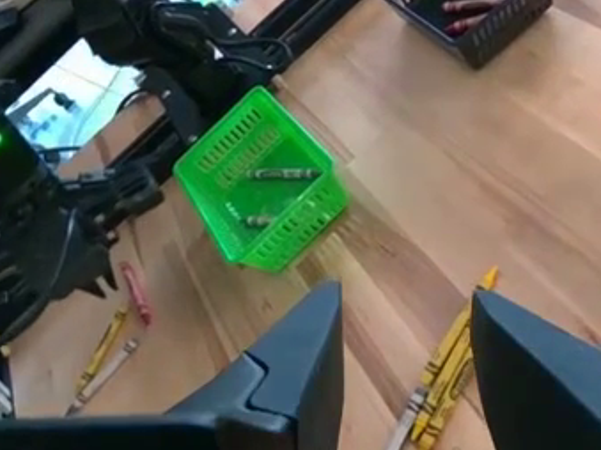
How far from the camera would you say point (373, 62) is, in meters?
0.555 meters

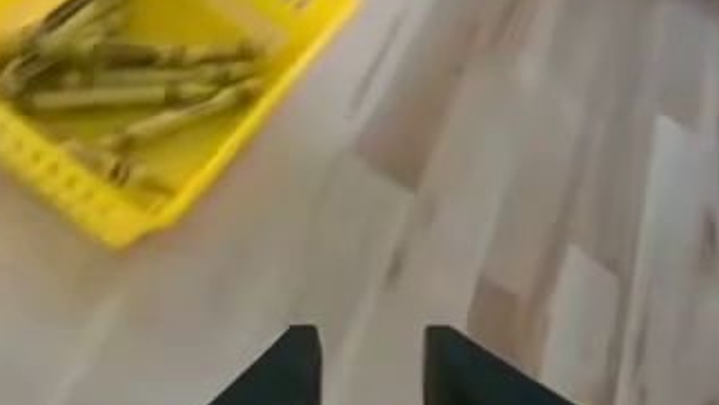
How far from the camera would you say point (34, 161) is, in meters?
0.231 meters

